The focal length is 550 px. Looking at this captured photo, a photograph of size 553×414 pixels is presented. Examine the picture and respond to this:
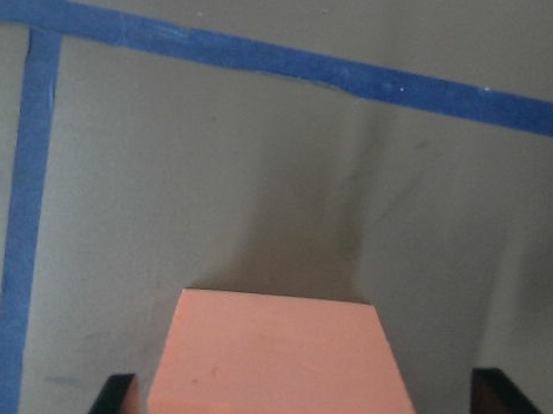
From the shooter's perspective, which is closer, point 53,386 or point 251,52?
point 251,52

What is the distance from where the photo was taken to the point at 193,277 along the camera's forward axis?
0.175 metres

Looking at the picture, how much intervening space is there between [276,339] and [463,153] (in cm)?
7.8

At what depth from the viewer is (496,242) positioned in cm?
17.1

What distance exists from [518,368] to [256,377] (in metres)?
0.101

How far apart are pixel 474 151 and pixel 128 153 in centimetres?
10.4

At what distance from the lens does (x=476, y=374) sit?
0.143m

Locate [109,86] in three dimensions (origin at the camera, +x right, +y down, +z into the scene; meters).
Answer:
(-0.049, -0.036, 0.159)

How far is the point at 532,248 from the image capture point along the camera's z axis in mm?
172

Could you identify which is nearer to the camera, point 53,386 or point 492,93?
point 492,93

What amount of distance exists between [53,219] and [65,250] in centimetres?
1.1

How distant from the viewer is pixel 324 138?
6.41 inches

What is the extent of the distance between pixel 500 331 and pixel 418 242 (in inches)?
1.63

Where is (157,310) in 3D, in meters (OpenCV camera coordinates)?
(-0.039, 0.034, 0.178)

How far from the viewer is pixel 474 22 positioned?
6.07 inches

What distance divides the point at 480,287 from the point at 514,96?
0.197ft

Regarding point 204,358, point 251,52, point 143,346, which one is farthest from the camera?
point 143,346

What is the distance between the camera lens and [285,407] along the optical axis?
0.392ft

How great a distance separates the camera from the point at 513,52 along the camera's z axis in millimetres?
156

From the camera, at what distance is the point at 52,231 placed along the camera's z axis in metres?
0.171

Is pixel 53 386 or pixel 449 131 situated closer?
pixel 449 131

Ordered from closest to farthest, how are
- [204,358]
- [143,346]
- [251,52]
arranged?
[204,358] → [251,52] → [143,346]

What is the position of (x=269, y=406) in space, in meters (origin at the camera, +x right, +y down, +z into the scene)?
(-0.002, 0.043, 0.119)
